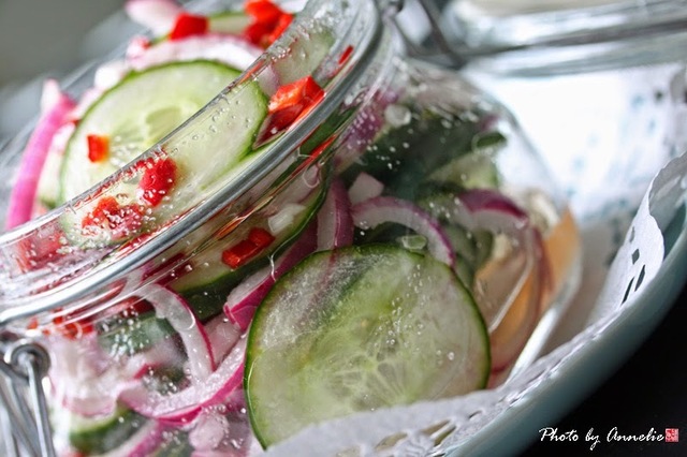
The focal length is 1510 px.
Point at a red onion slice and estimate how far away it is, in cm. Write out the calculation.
Pixel: (527, 279)
Edge pixels: (495, 191), (508, 371)
Span in the image = √((508 − 495)² + (371 − 191)²) = 180 px
Physical span ≈ 3.6 cm
Depth = focal length × physical span ÷ span in the image = 1510 × 3.6 ÷ 180 = 30.2 cm
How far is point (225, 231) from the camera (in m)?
0.27
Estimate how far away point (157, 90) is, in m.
0.29
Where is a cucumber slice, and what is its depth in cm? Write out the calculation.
Pixel: (360, 339)
Edge pixels: (246, 371), (476, 307)
Span in the image = √((476 − 246)² + (371 − 307)²) = 239 px
Physical span ≈ 4.3 cm
Depth = focal length × physical span ÷ span in the image = 1510 × 4.3 ÷ 239 = 27.2 cm
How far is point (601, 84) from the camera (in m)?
0.37
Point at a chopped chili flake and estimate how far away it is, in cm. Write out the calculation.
Pixel: (290, 105)
Edge pixels: (257, 142), (315, 82)
Span in the image = √((315 − 257)² + (142 − 82)²) = 83 px
Physical span ≈ 1.5 cm
Depth = focal length × physical span ÷ span in the image = 1510 × 1.5 ÷ 83 = 27.3 cm
